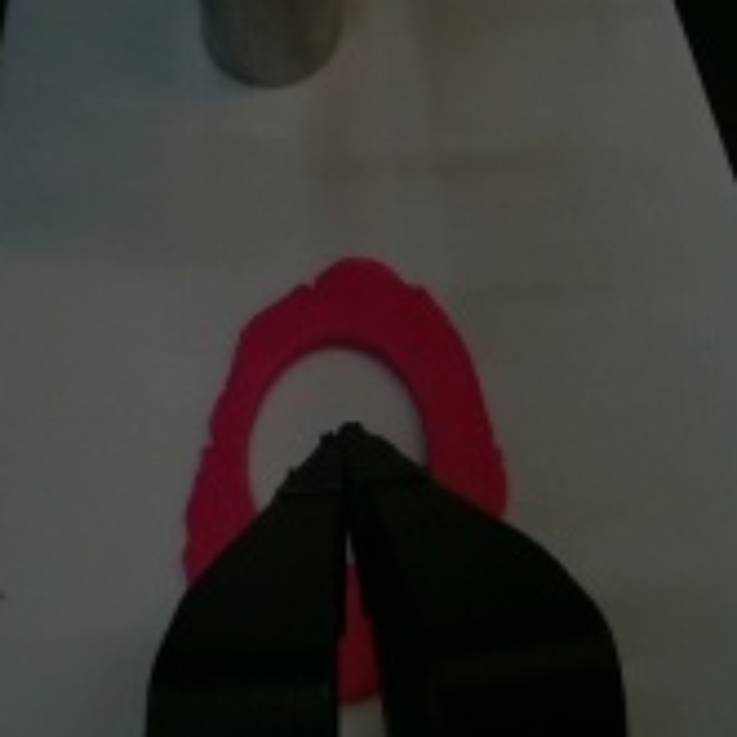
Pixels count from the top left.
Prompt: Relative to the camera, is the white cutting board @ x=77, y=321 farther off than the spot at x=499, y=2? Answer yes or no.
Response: no

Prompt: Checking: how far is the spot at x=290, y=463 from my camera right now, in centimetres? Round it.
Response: It's roughly 19cm from the lens.

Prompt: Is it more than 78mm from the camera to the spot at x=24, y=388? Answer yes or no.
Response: yes

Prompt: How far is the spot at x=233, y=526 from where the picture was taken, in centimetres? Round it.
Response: About 18cm from the camera.

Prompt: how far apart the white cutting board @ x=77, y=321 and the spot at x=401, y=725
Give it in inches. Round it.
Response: They're about 6in apart.

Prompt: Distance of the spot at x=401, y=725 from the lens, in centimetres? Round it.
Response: Maybe 11cm.

